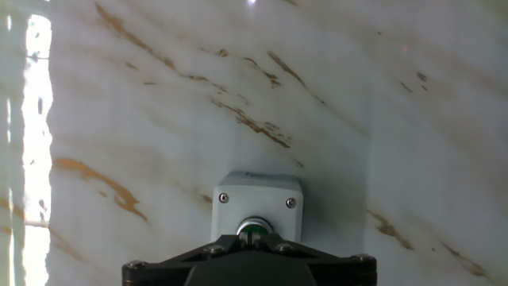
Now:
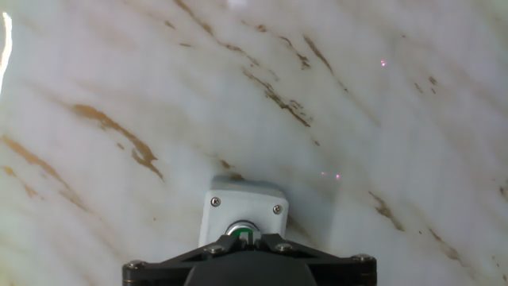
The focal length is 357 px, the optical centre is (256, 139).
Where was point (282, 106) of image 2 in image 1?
[257, 130]
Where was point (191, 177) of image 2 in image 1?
[174, 216]
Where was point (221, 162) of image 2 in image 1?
[203, 197]
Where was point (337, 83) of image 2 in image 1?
[312, 96]
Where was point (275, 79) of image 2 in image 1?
[245, 103]
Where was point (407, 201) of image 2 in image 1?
[412, 215]
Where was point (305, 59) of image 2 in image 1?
[274, 76]
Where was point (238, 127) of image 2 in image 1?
[214, 158]
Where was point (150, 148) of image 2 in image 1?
[130, 192]
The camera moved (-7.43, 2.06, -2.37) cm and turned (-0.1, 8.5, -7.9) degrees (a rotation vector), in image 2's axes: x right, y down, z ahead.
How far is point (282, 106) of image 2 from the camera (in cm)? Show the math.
Match in image 1: (257, 130)
Lens distortion: small
Without the rotation = (257, 130) rotated by (0.1, -8.5, 7.9) degrees = (205, 126)
Shift in x = 205 - 282 = -77 px
Pixels from centre = 205 - 256 = -51 px
Depth = (focal length * move right - pixels from centre * move ahead) / shift = (357 * (-7.43) - (-51) * (-2.37)) / (-77) = (-2652.51 - 120.87) / (-77) = -2773.38 / (-77) = 36.0 cm
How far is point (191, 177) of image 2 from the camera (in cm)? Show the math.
Match in image 1: (174, 216)
Lens distortion: small
Without the rotation = (174, 216) rotated by (0.1, -8.5, 7.9) degrees = (106, 203)
Shift in x = 106 - 191 = -85 px
Pixels from centre = 106 - 256 = -150 px
Depth = (focal length * move right - pixels from centre * move ahead) / shift = (357 * (-7.43) - (-150) * (-2.37)) / (-85) = (-2652.51 - 355.5) / (-85) = -3008.01 / (-85) = 35.4 cm
